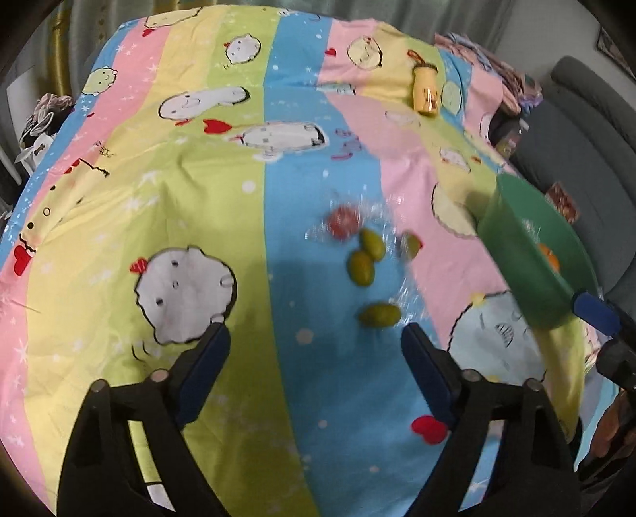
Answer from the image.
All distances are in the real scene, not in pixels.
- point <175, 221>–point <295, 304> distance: 4.5 in.
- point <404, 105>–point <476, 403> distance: 25.1 in.
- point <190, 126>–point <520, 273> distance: 15.7 in.
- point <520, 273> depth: 6.5 in.
